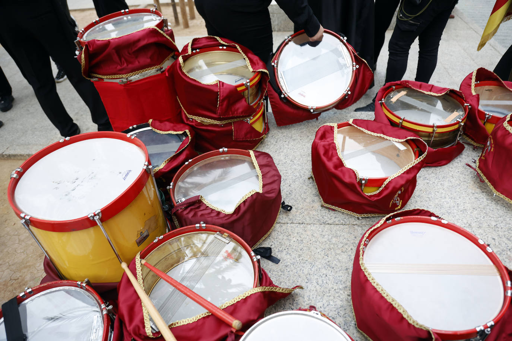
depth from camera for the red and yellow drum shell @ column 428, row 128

5.5 ft

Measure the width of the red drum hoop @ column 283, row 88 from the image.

1.2 ft

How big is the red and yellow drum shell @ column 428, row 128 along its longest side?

1.1 ft

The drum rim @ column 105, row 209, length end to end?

1.3 ft

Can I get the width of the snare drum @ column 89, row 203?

1.4 ft

